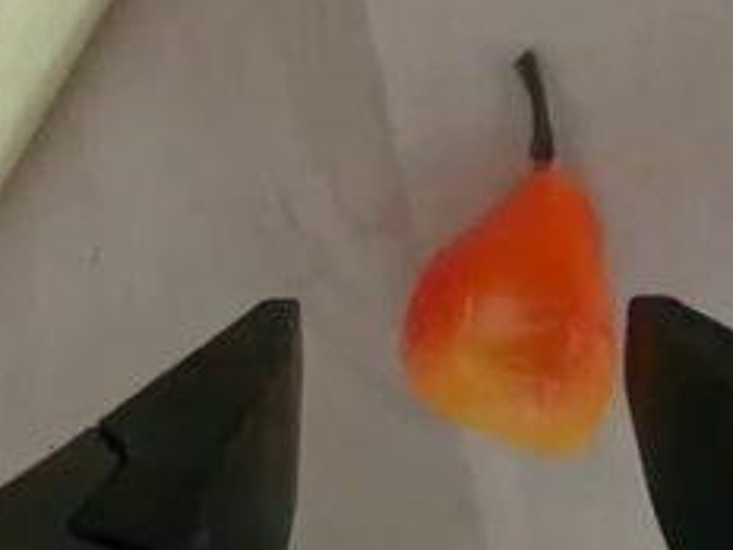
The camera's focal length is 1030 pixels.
sensor-to-small orange pear seen at [507, 314] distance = 0.127 meters.
lens-to-point [390, 336] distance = 0.156 meters.
front-most of point [330, 1], point [67, 469] = Point [67, 469].
point [273, 67] → the small orange pear seen at [507, 314] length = 0.048 meters.
camera-to-point [124, 516] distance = 0.063 meters.
